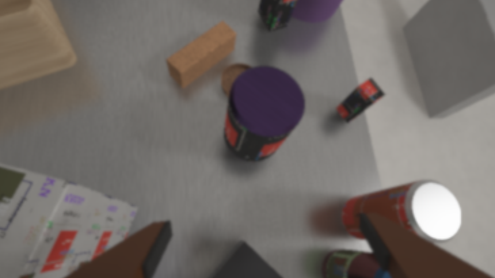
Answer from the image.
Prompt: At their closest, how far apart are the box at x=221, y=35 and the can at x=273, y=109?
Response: ~7 centimetres

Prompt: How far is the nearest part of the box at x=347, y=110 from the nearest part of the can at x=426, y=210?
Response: ~10 centimetres

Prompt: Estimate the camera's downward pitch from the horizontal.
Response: ~71°

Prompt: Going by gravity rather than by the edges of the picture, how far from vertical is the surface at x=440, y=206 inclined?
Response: ~90°

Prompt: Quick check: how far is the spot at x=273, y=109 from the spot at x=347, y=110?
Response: ~16 centimetres

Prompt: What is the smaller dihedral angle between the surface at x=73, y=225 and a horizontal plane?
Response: ~90°

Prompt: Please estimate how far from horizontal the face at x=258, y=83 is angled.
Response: ~0°

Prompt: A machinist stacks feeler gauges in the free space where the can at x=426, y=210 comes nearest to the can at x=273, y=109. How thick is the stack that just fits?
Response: ~11 centimetres

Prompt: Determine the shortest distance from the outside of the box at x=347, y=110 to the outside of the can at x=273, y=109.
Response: ~9 centimetres

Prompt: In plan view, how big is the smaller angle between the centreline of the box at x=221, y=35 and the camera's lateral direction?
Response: ~46°

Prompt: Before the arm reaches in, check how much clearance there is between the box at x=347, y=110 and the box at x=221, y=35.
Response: ~17 centimetres

